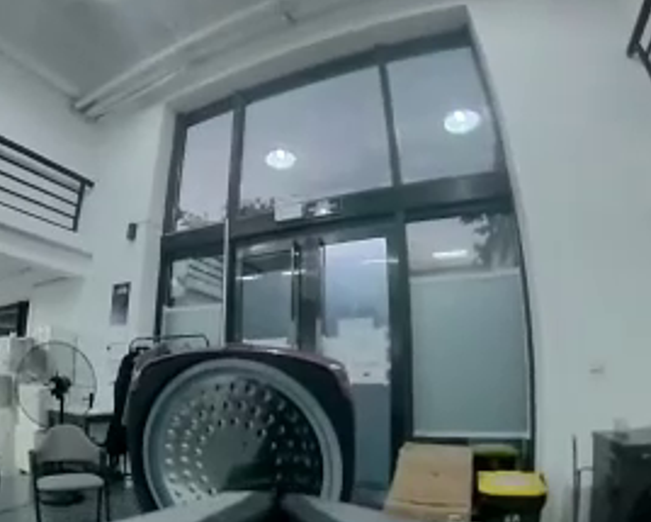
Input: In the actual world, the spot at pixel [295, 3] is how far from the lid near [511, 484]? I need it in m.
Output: 4.34
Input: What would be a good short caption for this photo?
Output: A raised round lid with a dimpled metal inside stands in front of tall glass doors in a white-walled room.
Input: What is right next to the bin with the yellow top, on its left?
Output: A brown cardboard box
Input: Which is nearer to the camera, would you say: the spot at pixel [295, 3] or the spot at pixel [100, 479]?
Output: spot at pixel [100, 479]
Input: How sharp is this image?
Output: It is rather soft and blurry, with little fine detail.
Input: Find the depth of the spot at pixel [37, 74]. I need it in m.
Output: 3.56
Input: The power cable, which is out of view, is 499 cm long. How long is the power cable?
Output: The power cable is 499 cm long.
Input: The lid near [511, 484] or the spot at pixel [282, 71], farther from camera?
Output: spot at pixel [282, 71]
